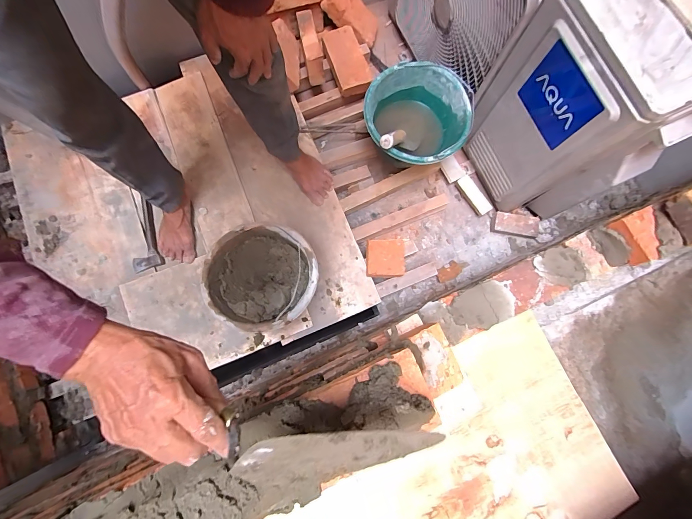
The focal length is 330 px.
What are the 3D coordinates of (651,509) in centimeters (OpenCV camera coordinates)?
(71.1, 58.2, 78.0)

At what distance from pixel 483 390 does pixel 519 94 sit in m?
0.67

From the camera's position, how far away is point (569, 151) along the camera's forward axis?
654 mm

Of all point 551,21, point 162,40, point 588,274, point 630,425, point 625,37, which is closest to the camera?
point 625,37

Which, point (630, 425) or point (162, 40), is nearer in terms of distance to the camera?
point (630, 425)

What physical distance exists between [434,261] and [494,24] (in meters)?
0.59

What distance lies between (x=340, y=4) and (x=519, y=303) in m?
0.97

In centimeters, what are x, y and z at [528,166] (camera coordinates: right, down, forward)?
(43.3, -22.3, 78.5)

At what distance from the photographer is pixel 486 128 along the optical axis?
0.87 m

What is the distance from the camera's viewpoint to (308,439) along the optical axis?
9.86 inches

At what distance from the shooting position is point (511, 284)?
72.1 centimetres

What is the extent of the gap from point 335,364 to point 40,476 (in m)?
0.71

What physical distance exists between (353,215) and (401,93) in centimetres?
37.0

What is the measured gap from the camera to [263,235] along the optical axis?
2.602 feet

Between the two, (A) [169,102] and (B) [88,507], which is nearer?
(B) [88,507]

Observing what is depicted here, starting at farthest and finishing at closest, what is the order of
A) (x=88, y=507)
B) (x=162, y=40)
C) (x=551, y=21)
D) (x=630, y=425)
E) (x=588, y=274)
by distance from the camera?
(x=162, y=40) > (x=630, y=425) > (x=588, y=274) > (x=551, y=21) > (x=88, y=507)

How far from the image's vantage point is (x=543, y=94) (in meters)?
0.65

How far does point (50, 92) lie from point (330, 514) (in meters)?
0.90

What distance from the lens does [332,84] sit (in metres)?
1.07

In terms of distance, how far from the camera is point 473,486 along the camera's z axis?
740 mm

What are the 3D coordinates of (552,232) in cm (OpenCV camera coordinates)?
(62.2, -8.1, 99.9)

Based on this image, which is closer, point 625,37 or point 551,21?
point 625,37

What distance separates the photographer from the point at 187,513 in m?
0.34
